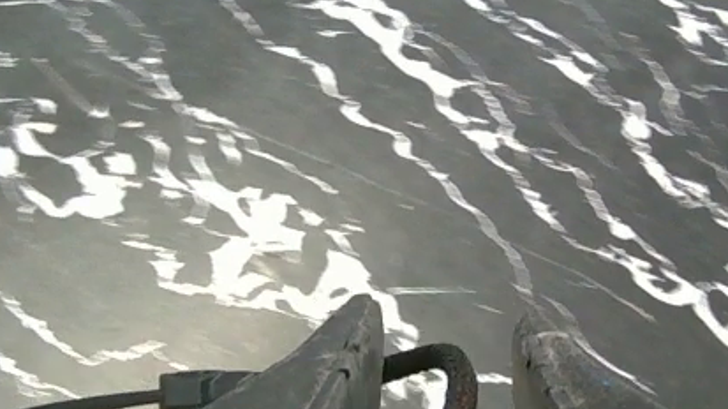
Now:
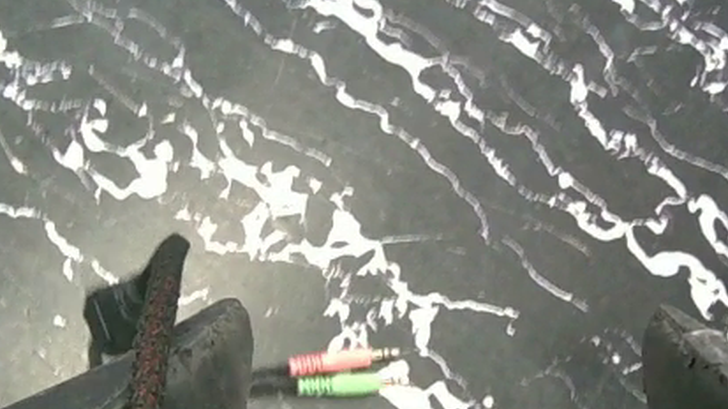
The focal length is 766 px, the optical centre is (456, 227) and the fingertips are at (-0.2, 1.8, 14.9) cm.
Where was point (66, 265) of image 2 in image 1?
out of view
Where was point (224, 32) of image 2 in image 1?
[212, 29]
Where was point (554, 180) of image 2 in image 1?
[608, 229]
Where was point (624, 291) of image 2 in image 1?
[697, 371]
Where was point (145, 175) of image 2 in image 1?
[93, 191]
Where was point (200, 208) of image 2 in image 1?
[160, 236]
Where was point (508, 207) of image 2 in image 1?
[553, 257]
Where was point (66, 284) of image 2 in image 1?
out of view
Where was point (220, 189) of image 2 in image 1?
[190, 214]
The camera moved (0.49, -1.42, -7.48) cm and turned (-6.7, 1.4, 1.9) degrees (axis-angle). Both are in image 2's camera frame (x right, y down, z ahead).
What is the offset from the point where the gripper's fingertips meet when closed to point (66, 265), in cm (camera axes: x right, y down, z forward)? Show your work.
Match in image 1: out of view, so can't triangulate
Depth ~ 28.6 cm
Right of the camera = (x - centre x) * depth / focal length = (66 - 456) * 28.6 / 766 = -14.6 cm
Down from the camera = (y - centre y) * depth / focal length = (265 - 227) * 28.6 / 766 = 1.4 cm
From the fingertips = (right, down, depth) - fingertips = (-14.6, 1.4, 28.6) - (-0.2, 1.8, 14.9) = (-14.4, -0.4, 13.7) cm
If I closed now, would that point be between the fingertips? no
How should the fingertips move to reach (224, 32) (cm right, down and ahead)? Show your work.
Match in image 1: (212, 29)
Lens distortion: small
Without the rotation = (212, 29) rotated by (6.7, -1.4, -1.9) degrees = (173, -63)
Shift in y = -63 - 32 = -95 px
Pixels from centre = -63 - 227 = -290 px
Depth = (focal length * move down - pixels from centre * move ahead) / shift = (766 * (-1.42) - (-290) * (-7.48)) / (-95) = (-1087.72 - 2169.2) / (-95) = -3256.92 / (-95) = 34.3 cm
Right of the camera = (x - centre x) * depth / focal length = (224 - 456) * 34.3 / 766 = -10.4 cm
Down from the camera = (y - centre y) * depth / focal length = (32 - 227) * 34.3 / 766 = -8.7 cm
From the fingertips = (right, down, depth) - fingertips = (-10.4, -8.7, 34.3) - (-0.2, 1.8, 14.9) = (-10.2, -10.5, 19.4) cm
If I closed now, would that point be between the fingertips? no
